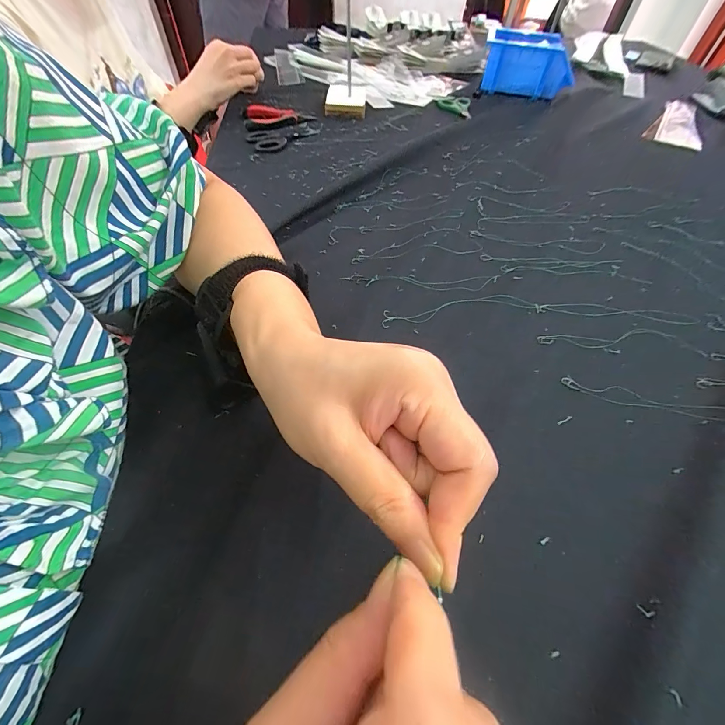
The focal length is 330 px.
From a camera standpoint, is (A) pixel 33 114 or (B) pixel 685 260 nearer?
(A) pixel 33 114

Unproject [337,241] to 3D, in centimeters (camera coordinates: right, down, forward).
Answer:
(-2.8, -13.7, 37.7)

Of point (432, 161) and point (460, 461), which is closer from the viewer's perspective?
point (460, 461)

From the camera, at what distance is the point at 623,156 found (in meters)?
0.525

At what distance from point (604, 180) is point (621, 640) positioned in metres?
0.544

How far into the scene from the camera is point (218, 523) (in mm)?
228

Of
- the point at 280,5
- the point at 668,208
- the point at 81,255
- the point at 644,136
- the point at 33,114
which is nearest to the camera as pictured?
the point at 33,114

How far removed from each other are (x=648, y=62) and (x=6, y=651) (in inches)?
56.90

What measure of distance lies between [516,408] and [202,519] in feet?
0.797

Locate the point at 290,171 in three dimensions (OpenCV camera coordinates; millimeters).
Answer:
(-100, -265, 462)

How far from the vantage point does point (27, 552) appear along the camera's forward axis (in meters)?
0.141

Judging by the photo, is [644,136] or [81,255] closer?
[81,255]

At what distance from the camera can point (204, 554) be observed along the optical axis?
8.62 inches

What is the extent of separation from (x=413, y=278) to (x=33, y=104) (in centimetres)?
27.3

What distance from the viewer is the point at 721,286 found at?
36.0 cm

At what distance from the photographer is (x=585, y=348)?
299mm

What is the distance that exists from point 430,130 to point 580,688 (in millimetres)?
655

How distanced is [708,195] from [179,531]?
2.463 feet

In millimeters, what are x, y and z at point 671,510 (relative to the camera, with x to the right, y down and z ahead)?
(201, 96, 217)

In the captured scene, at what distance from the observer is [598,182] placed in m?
0.471

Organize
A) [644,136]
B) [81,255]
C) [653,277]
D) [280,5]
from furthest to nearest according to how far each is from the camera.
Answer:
[280,5]
[644,136]
[653,277]
[81,255]

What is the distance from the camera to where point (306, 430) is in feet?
0.440

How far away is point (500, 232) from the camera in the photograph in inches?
15.70
